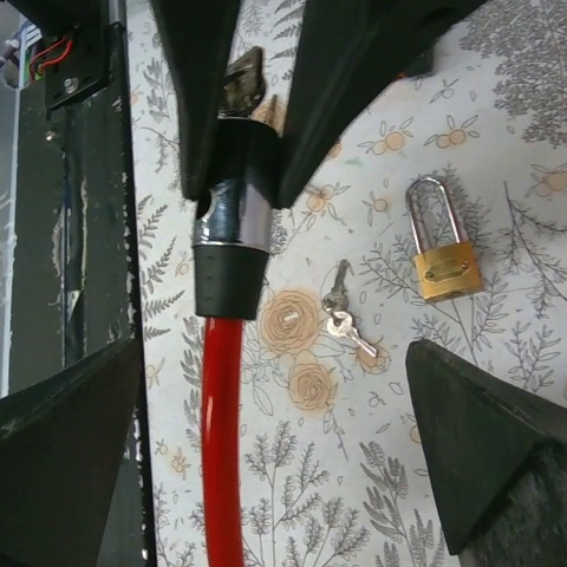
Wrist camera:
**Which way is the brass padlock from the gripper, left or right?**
right

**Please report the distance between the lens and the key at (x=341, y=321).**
approximately 29 centimetres

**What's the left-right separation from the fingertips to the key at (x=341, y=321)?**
right by 4 centimetres

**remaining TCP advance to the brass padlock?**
approximately 10 centimetres

